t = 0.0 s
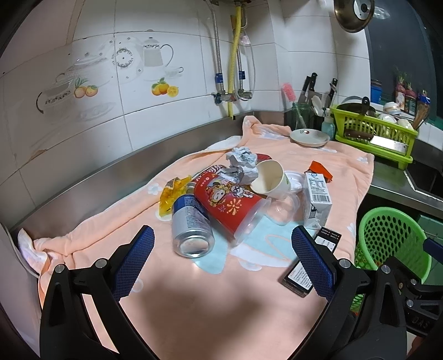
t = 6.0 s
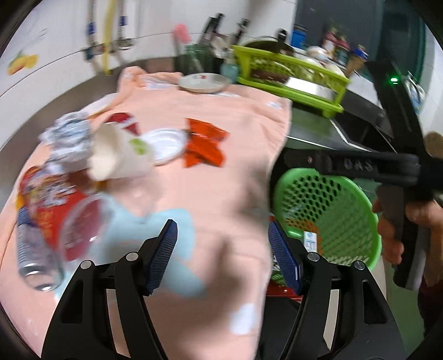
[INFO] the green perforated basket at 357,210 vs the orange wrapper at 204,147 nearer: orange wrapper
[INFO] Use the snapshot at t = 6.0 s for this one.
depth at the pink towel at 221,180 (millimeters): 251
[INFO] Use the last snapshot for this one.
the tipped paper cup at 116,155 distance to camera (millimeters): 162
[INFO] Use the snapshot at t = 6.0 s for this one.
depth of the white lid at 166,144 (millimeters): 286
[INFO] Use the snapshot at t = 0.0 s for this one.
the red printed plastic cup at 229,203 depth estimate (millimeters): 251
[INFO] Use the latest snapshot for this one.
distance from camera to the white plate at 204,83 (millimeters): 556
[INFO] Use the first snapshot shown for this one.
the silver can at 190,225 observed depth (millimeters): 239
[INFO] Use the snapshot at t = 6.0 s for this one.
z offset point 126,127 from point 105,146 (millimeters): 69
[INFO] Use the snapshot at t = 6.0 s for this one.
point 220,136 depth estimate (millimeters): 300
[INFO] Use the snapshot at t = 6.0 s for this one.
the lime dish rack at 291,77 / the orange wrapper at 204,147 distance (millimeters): 405
